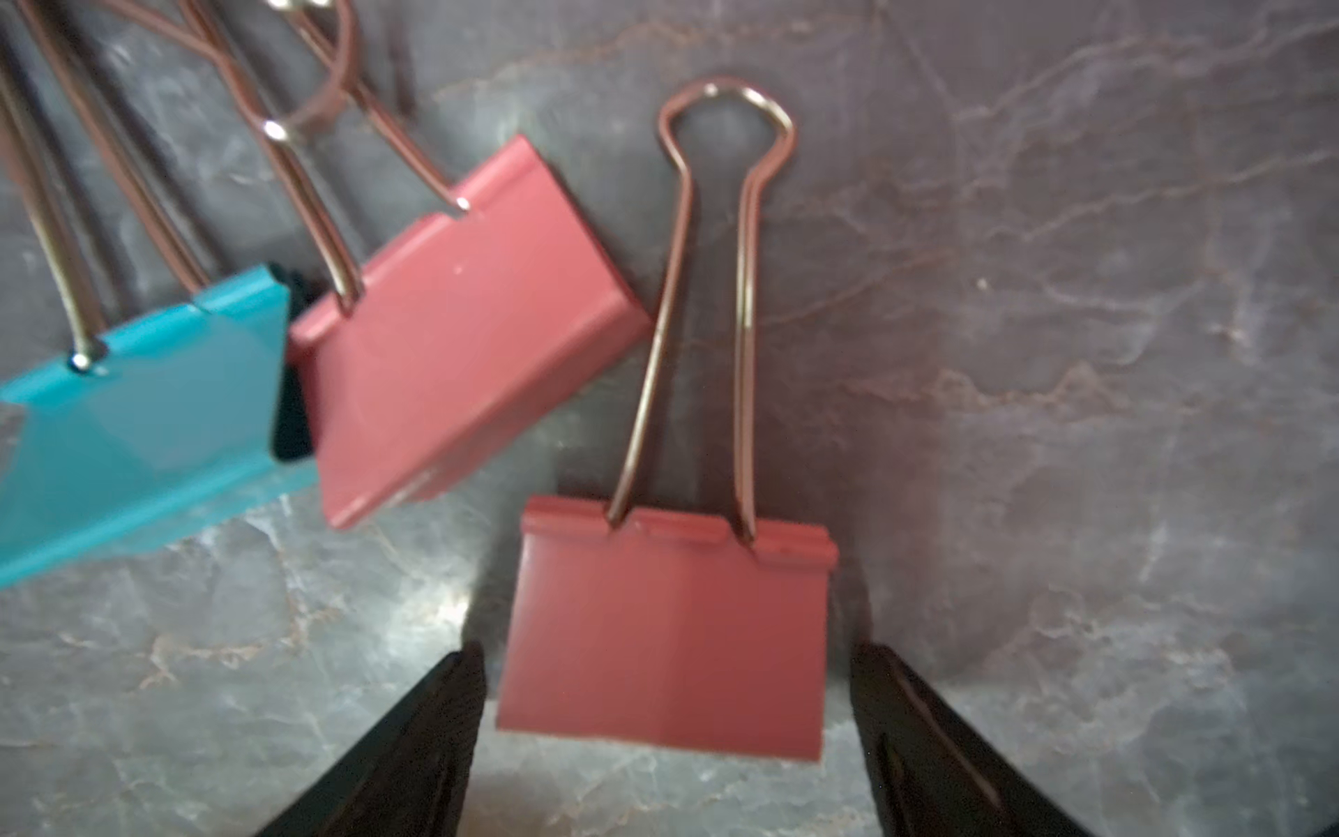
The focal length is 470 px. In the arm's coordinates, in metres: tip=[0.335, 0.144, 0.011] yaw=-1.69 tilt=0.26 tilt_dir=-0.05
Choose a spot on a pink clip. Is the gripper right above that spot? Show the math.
Pink clip: pixel (667, 629)
Spot straight below the gripper: (664, 669)
Gap right in the image ≈ 0.001 m
Gap up in the image ≈ 0.023 m
Image right, in the arm's axes = (cos(yaw), sin(yaw)) = (cos(-1.69), sin(-1.69)) = (-0.119, -0.993)
Image up, in the arm's axes = (-sin(yaw), cos(yaw)) = (0.993, -0.119)
Move = gap right × image right + gap up × image up = 0.001 × (-0.119, -0.993) + 0.023 × (0.993, -0.119) = (0.023, -0.004) m
Goal = tip + move = (0.335, 0.144) + (0.023, -0.004) = (0.358, 0.140) m
Length of the move = √(0.023² + (-0.004)²) = 0.023 m
Lined up (within 0.02 m)? 0.023 ≥ 0.02, so no
